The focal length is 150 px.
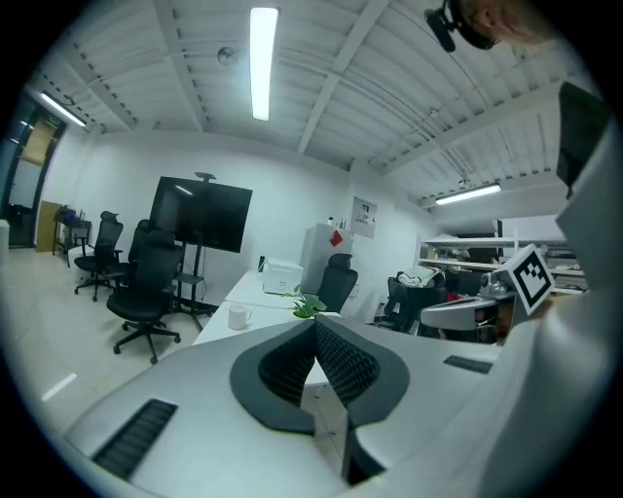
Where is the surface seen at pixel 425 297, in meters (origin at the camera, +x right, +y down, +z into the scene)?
(1.085, 0.491, 1.170)

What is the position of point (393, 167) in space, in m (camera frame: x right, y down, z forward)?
(1.314, -1.292, 2.055)

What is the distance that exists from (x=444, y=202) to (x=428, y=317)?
3.029 meters

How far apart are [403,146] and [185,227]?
2.978 m

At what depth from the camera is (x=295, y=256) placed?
2125 mm

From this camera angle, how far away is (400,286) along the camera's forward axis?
6.489ft

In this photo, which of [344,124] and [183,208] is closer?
[183,208]

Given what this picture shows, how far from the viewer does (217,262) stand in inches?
71.33

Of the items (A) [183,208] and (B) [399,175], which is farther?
(B) [399,175]

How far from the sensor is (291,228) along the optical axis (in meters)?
2.112

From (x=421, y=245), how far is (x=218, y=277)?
3.987 m

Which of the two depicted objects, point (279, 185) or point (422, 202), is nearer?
point (279, 185)

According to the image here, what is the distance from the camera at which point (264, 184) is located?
1.991 metres

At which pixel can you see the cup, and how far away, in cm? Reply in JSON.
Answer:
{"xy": [238, 316], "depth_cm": 57.1}

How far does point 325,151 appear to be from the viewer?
7.347 feet

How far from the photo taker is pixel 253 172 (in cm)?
193.9

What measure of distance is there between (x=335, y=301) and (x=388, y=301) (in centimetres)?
139.6

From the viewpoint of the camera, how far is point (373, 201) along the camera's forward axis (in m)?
2.304
